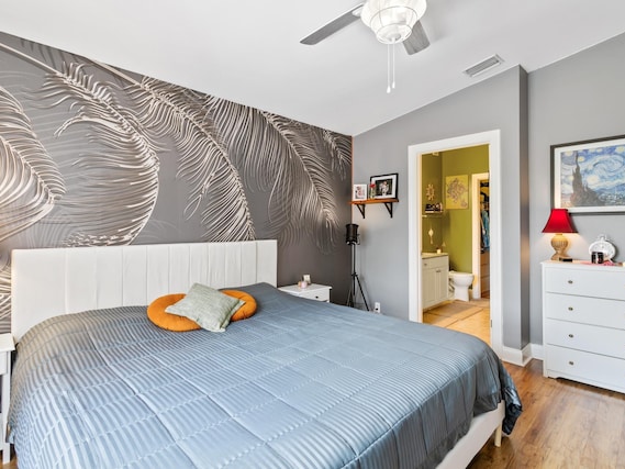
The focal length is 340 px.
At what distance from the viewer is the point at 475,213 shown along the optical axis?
18.7ft

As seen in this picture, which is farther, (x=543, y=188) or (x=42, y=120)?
(x=543, y=188)

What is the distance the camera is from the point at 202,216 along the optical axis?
9.97 ft

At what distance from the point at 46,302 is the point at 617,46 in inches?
189

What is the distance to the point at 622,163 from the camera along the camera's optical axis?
2.86 meters

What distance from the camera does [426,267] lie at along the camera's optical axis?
484 cm

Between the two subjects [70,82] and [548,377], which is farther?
[548,377]

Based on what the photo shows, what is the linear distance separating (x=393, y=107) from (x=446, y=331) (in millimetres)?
2637

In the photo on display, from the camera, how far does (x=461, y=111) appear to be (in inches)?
139

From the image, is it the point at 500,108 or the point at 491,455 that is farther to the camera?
the point at 500,108

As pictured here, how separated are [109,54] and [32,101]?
584 mm

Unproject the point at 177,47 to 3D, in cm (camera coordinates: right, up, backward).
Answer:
(-95, 131, -241)

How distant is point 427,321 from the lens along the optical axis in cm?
446

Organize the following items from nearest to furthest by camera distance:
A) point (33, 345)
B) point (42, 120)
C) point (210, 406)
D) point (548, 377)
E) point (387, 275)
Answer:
point (210, 406), point (33, 345), point (42, 120), point (548, 377), point (387, 275)

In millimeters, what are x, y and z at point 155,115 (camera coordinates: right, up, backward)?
(-1258, 951, -2761)

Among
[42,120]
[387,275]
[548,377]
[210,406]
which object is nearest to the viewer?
[210,406]

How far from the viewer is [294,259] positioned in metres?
3.84

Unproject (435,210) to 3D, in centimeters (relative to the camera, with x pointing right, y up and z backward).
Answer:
(200, 39, -554)

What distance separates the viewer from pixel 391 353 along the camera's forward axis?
5.51 ft

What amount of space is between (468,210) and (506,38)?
11.2 feet

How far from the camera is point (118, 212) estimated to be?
8.40ft

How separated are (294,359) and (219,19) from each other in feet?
6.90

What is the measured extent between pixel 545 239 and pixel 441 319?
70.3 inches
